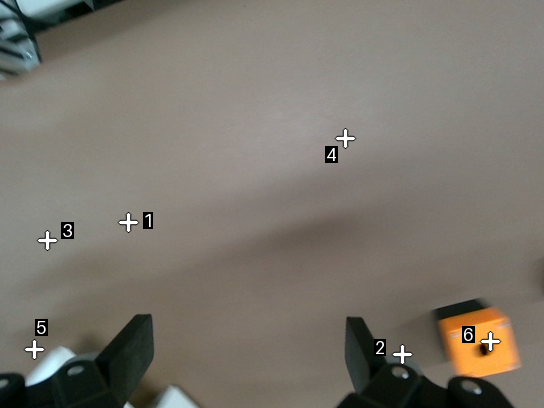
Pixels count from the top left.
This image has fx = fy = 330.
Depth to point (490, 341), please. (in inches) approx. 17.5 in
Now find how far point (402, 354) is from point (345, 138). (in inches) approx. 14.0 in
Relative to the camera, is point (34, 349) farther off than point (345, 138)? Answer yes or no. yes
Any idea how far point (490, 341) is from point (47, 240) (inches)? approx. 27.3 in
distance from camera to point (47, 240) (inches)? approx. 21.4 in
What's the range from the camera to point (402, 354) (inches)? approx. 20.8 in
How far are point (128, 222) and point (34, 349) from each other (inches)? approx. 12.1 in
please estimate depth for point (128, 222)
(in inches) approx. 20.8 in
